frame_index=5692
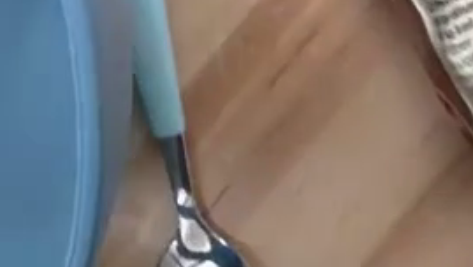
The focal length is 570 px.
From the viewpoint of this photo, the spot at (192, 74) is 13.3 cm away.
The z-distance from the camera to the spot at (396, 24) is 12.4 cm.
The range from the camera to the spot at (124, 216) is 14.6 cm.
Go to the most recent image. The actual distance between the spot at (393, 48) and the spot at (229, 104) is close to 3.8 cm.
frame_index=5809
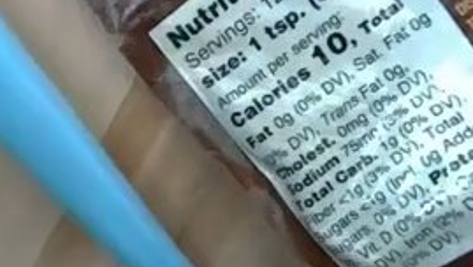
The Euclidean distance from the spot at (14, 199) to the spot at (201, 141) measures 3.6 cm.
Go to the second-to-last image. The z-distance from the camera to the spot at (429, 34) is 11.6 cm.
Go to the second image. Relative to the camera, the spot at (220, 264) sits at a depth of 10.3 cm.
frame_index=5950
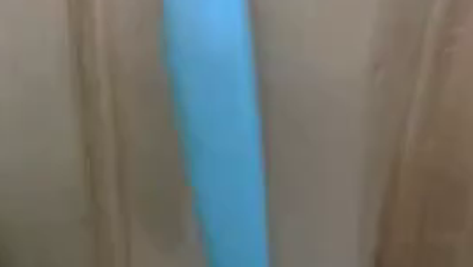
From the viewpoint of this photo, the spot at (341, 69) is 10.3 cm away.
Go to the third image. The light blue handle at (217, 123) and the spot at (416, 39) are 3.7 cm apart.
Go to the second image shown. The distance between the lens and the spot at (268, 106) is 9.1 cm.
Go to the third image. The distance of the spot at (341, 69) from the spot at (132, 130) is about 4.1 cm.
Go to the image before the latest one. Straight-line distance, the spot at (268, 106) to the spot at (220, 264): 3.1 cm.
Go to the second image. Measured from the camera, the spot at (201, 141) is 9.7 cm away.
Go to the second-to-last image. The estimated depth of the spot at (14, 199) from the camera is 10.1 cm.
